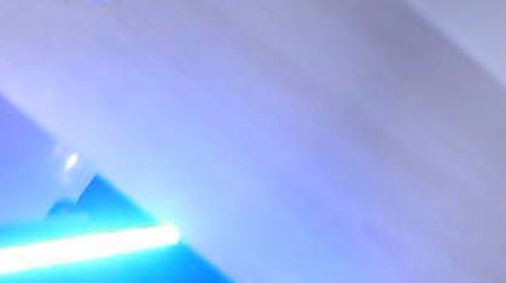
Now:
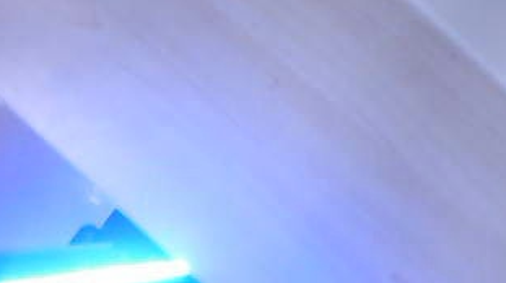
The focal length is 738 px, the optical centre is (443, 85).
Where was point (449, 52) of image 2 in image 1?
[413, 17]
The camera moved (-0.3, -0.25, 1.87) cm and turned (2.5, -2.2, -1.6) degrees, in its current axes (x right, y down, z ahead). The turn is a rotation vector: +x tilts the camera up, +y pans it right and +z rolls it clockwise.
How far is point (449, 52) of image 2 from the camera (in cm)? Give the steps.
Same point in image 1: (413, 17)
Lens distortion: small
With the camera's turn undone = (413, 17) rotated by (-2.5, 2.2, 1.6) degrees = (443, 49)
Parallax in x = 443 − 449 = -6 px, too small to triangulate
Estimated depth ≈ 30.9 cm
